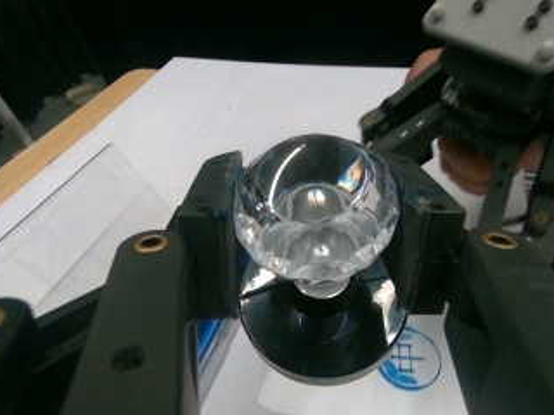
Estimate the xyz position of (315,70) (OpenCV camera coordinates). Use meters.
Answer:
(0.055, -0.194, 0.528)

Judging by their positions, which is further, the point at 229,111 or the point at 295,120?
the point at 229,111

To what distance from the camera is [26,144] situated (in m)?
1.680

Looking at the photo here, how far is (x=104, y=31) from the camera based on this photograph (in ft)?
4.142

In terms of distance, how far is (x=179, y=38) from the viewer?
1118mm

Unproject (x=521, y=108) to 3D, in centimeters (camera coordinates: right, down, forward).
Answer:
(10.9, -4.4, 16.3)

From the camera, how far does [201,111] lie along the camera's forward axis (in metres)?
0.486

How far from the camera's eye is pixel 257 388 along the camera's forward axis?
0.768 ft

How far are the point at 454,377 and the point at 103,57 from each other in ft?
4.872

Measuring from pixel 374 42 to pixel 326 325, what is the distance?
0.833m

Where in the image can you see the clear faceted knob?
(315, 208)

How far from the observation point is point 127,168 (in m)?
0.294

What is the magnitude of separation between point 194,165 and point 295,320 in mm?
331

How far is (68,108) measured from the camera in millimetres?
2059

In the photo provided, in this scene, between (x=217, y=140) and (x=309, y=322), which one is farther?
(x=217, y=140)

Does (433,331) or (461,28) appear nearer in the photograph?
(461,28)

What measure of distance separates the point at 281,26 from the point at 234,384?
34.04 inches

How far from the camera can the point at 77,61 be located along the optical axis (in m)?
2.108
